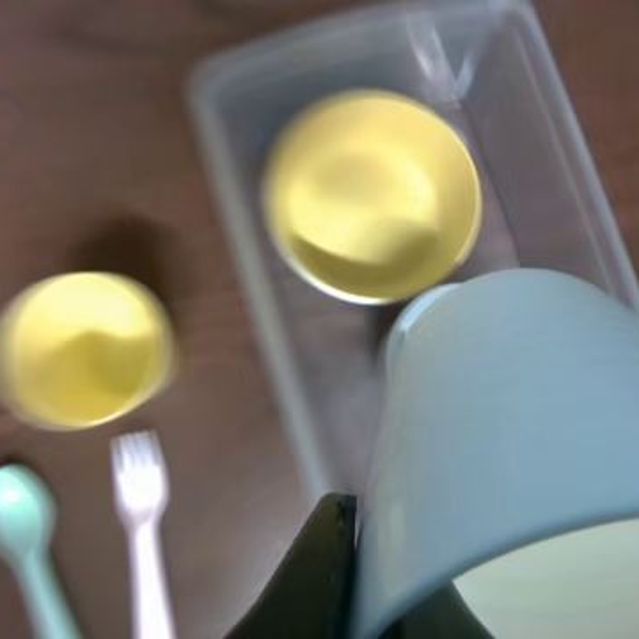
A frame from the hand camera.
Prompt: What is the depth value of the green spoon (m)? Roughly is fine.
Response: 0.33 m.

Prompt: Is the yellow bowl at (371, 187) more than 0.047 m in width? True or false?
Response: True.

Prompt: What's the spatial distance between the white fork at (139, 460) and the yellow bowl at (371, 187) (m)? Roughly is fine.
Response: 0.21 m.

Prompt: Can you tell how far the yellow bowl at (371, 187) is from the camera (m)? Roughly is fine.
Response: 0.33 m.

